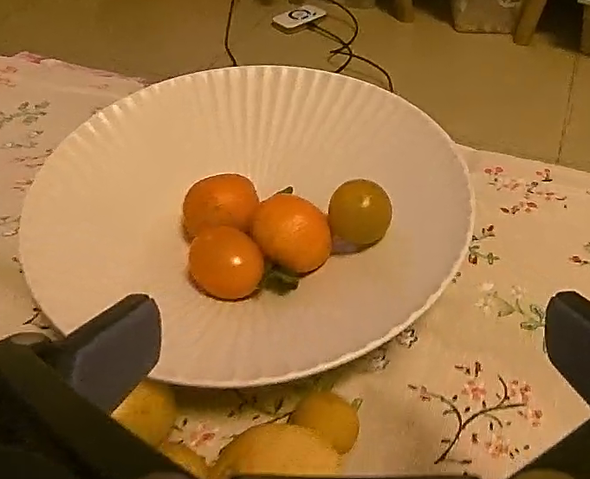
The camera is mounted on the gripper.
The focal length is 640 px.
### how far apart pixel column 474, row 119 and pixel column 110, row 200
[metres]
0.728m.

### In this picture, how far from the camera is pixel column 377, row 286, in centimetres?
26.9cm.

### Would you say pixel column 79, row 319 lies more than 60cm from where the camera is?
No.

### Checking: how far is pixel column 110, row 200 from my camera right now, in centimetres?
32.2cm.

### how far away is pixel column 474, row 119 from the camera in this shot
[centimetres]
93.2cm.

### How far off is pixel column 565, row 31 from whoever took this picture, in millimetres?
1076mm.

